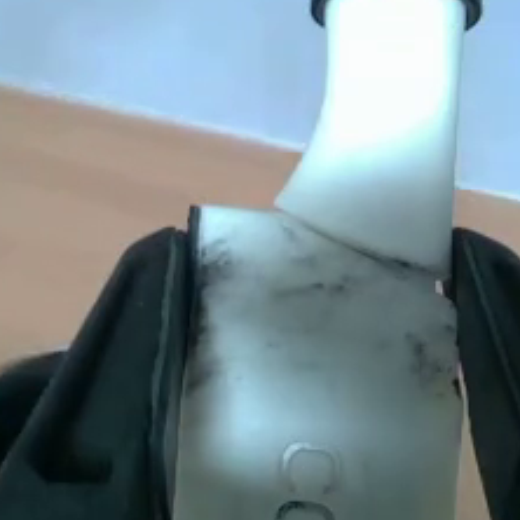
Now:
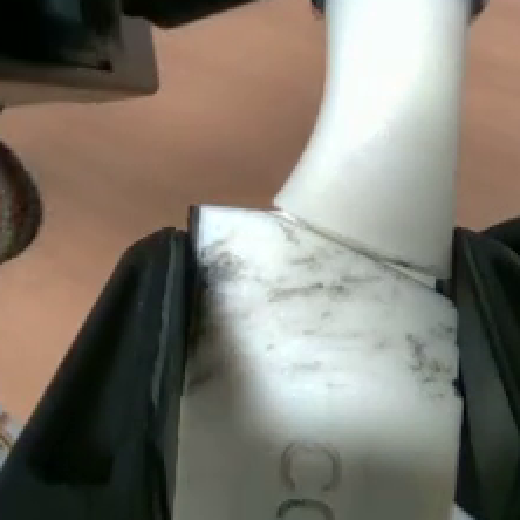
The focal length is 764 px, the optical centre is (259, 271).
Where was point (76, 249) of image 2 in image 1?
out of view
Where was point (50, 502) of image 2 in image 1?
on the gripper
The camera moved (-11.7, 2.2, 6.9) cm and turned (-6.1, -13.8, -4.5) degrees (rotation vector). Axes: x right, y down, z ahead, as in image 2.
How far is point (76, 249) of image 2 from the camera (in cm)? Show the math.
Match in image 1: out of view, so can't triangulate
Depth ~ 64.2 cm
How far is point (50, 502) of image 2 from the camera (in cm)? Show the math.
Match in image 1: it moves with the camera, so can't triangulate
Depth ~ 7.9 cm
